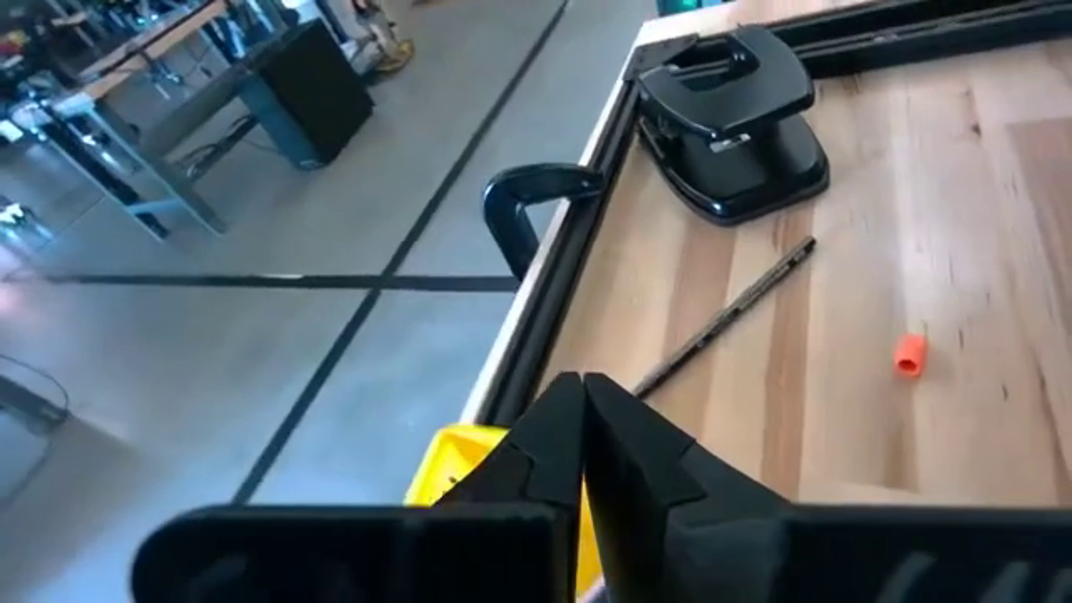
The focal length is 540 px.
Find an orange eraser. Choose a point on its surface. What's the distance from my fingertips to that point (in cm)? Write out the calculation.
Where the fingertips would meet: pixel (589, 400), depth ≈ 11.0 cm
Orange eraser: pixel (910, 354), depth ≈ 24.6 cm
Ahead = object depth - fingertip depth = 24.6 - 11.0 = 13.6 cm
Right of the fingertips ≈ 16.0 cm
Down from the fingertips ≈ 0.3 cm
Total distance = sqrt(ahead^2 + right^2 + down^2) = sqrt(13.6^2 + 16.0^2 + 0.3^2) = 21.0 cm
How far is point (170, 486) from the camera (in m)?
1.73
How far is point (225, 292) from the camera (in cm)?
249.0
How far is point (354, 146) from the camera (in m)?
3.08
